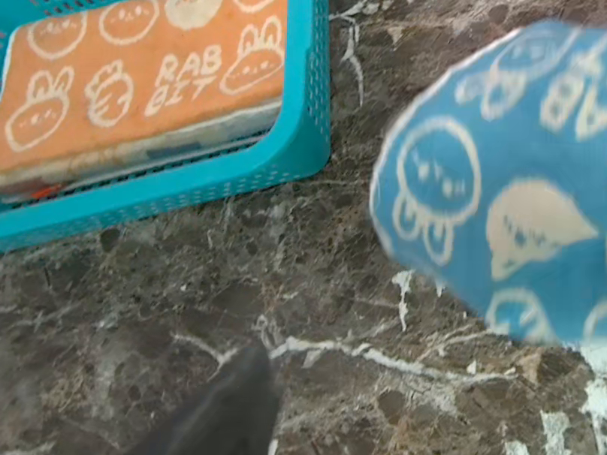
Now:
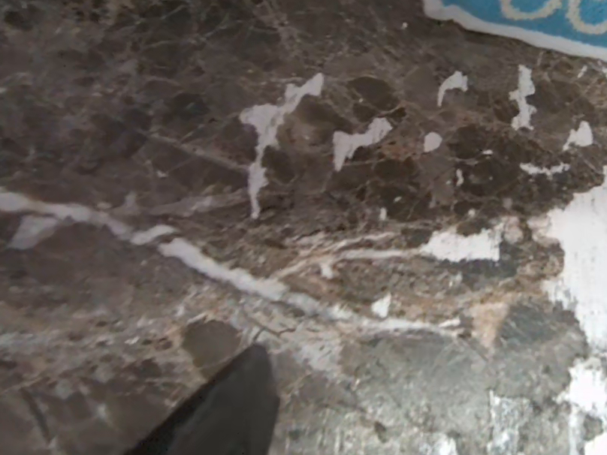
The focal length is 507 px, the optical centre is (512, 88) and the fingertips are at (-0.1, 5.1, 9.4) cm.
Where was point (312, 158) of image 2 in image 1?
[426, 293]
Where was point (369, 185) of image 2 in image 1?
[455, 301]
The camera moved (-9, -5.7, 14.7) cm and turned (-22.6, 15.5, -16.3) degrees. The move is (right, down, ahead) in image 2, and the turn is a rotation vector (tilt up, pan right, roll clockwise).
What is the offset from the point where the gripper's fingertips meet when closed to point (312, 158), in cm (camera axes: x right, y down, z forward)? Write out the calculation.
Match in image 1: (426, 293)
Lens distortion: small, but non-square pixels can throw off triangulation
Depth by eye: about 16.2 cm
Right of the camera = (x - centre x) * depth / focal length = (312 - 512) * 16.2 / 507 = -6.4 cm
Down from the camera = (y - centre y) * depth / focal length = (158 - 88) * 16.2 / 507 = 2.2 cm
From the fingertips = (right, down, depth) - fingertips = (-6.4, 2.2, 16.2) - (-0.1, 5.1, 9.4) = (-6.3, -2.9, 6.8) cm
If I closed now, would that point be between the fingertips? no
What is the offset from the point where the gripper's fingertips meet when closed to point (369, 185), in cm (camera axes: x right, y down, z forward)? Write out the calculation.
Match in image 1: (455, 301)
Lens distortion: small, but non-square pixels can throw off triangulation
Depth by eye: about 16.4 cm
Right of the camera: about -4.6 cm
Down from the camera: about 2.9 cm
From the fingertips = (right, down, depth) - fingertips = (-4.6, 2.9, 16.4) - (-0.1, 5.1, 9.4) = (-4.5, -2.2, 7.0) cm
If I closed now, would that point be between the fingertips? no
